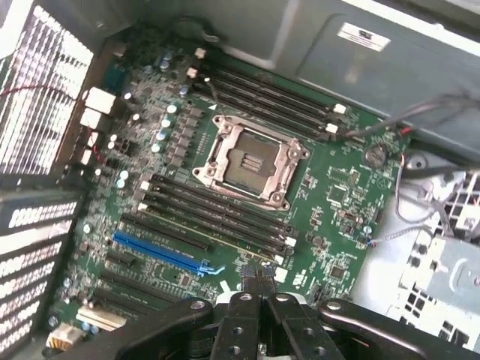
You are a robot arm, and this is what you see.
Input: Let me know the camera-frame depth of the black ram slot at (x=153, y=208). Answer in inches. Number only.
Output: 11.2
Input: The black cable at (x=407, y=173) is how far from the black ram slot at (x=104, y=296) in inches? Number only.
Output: 13.3
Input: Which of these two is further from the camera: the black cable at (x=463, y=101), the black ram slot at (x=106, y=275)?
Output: black ram slot
